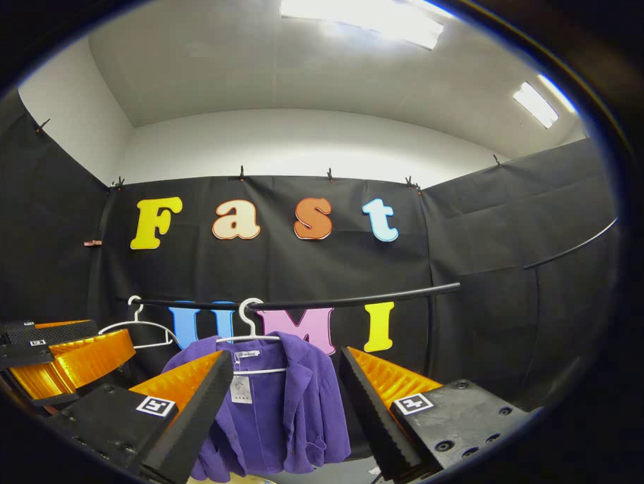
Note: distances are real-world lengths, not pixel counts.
* **d(the spot at (x=286, y=274), the spot at (x=168, y=159)):** 153.0cm
* **d(the spot at (x=340, y=302), the spot at (x=395, y=188)):** 114.7cm
* **d(the spot at (x=269, y=212), the spot at (x=237, y=247)):** 25.0cm
* **the spot at (x=168, y=159) depth value:** 142.1cm
